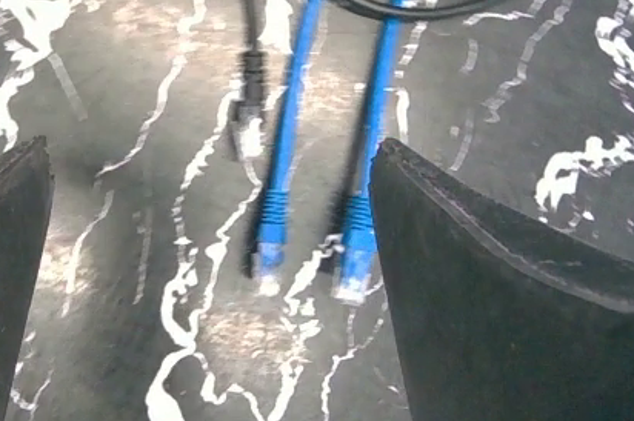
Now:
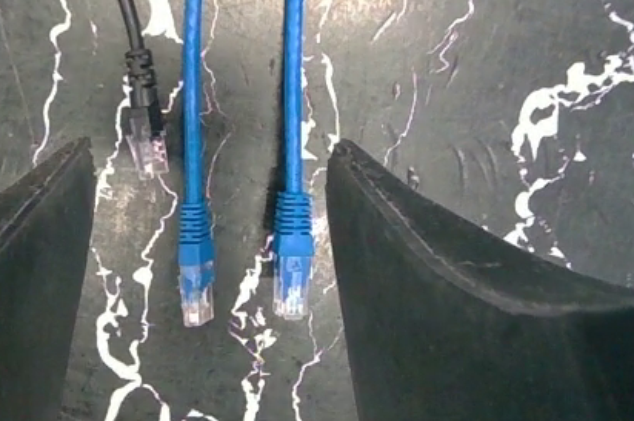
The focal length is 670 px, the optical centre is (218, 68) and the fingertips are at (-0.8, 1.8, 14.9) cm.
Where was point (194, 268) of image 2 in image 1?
[274, 245]
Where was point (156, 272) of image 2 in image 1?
[230, 249]
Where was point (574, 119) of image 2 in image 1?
[588, 183]
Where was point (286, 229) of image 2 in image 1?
[357, 225]
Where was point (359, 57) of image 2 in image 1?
[428, 97]
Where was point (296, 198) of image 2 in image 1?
[366, 200]
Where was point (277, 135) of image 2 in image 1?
[352, 147]
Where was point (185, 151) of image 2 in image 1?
[279, 143]
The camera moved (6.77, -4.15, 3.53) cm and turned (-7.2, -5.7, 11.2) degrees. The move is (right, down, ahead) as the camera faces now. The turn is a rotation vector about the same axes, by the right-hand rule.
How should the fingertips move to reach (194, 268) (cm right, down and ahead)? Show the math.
Match in image 1: (274, 245)
Lens distortion: small
With the camera's turn undone = (274, 245) rotated by (7.2, 5.7, -11.2) degrees = (365, 139)
Shift in x = 365 - 194 = 171 px
Pixels from centre = 365 - 218 = 147 px
Depth = (focal length * move right - pixels from centre * move ahead) / shift = (670 * 6.77 - 147 * 3.53) / 171 = (4535.9 - 518.91) / 171 = 4016.99 / 171 = 23.5 cm
Right of the camera = (x - centre x) * depth / focal length = (194 - 218) * 23.5 / 670 = -0.8 cm
Down from the camera = (y - centre y) * depth / focal length = (268 - 68) * 23.5 / 670 = 7.0 cm
From the fingertips = (right, down, depth) - fingertips = (-0.8, 7.0, 23.5) - (-0.8, 1.8, 14.9) = (0.0, 5.2, 8.6) cm
If I closed now, would that point be between the fingertips? no
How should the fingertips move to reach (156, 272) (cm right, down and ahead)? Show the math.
Match in image 1: (230, 249)
Lens distortion: small
With the camera's turn undone = (230, 249) rotated by (7.2, 5.7, -11.2) degrees = (322, 151)
Shift in x = 322 - 156 = 166 px
Pixels from centre = 322 - 218 = 104 px
Depth = (focal length * move right - pixels from centre * move ahead) / shift = (670 * 6.77 - 104 * 3.53) / 166 = (4535.9 - 367.12) / 166 = 4168.78 / 166 = 25.1 cm
Right of the camera = (x - centre x) * depth / focal length = (156 - 218) * 25.1 / 670 = -2.3 cm
Down from the camera = (y - centre y) * depth / focal length = (272 - 68) * 25.1 / 670 = 7.6 cm
From the fingertips = (right, down, depth) - fingertips = (-2.3, 7.6, 25.1) - (-0.8, 1.8, 14.9) = (-1.5, 5.8, 10.2) cm
If I closed now, would that point be between the fingertips? no
